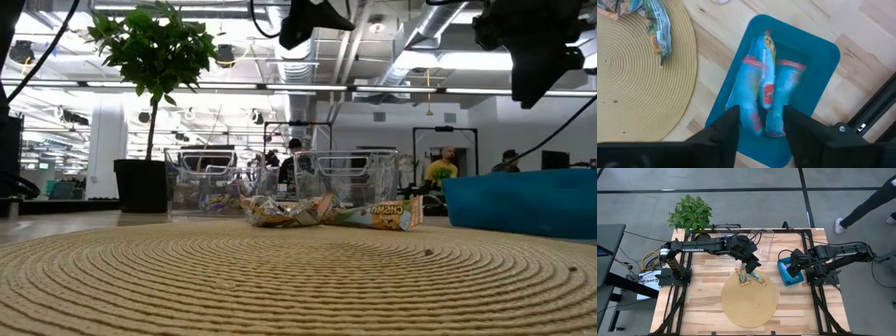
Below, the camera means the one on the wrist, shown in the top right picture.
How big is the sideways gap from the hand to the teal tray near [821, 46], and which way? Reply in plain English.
Compared with the fingertips, the teal tray near [821, 46] sits off to the side by 8.9 cm right.
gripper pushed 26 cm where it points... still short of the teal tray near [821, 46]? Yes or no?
no
